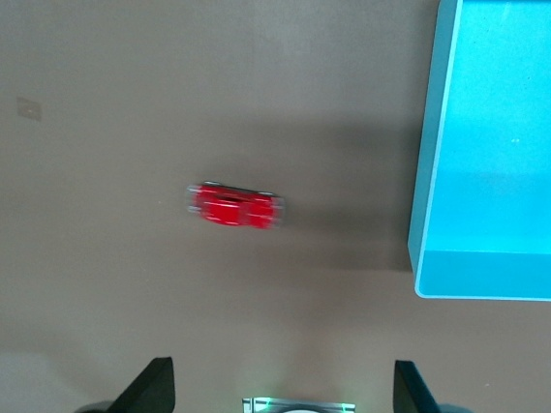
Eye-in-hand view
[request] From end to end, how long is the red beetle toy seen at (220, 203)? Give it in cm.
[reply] 12.7 centimetres
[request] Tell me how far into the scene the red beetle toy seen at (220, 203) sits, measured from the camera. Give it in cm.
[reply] 47.1 centimetres
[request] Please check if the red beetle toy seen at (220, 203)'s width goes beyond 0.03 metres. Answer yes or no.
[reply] yes
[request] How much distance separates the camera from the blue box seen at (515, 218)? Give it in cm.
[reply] 49.0 centimetres
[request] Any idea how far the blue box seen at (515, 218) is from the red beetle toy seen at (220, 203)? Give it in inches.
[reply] 15.1 inches
